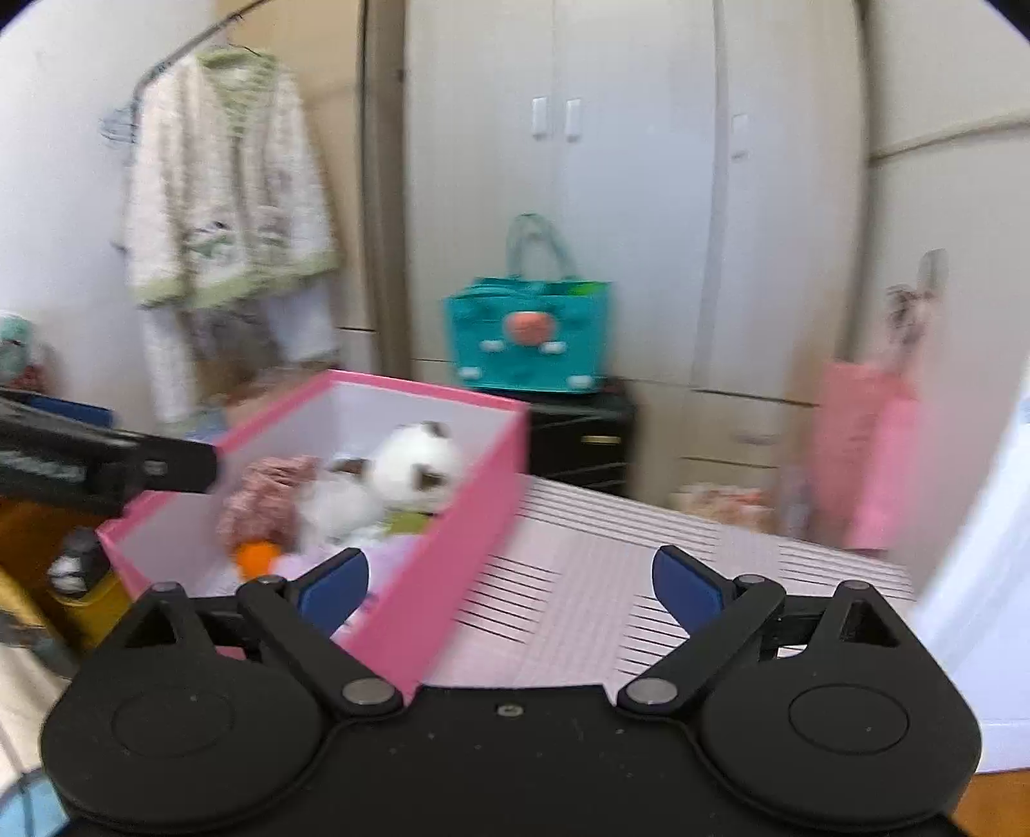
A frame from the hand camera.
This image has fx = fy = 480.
Taking the teal bag located at x=523, y=335 as the reference point, is the pink box located at x=162, y=539 to the right or to the left in the picture? -> left
Against the pink box located at x=162, y=539, is the teal bag located at x=523, y=335 nearer to or farther from the camera? Reply closer or farther. -> farther
Is the teal bag located at x=523, y=335 too wide to fit between gripper fingers that open to 200 mm? -> yes
To get to the teal bag located at x=523, y=335, what vertical direction in the photo does the pink box located at x=162, y=539 need to move in? -> up
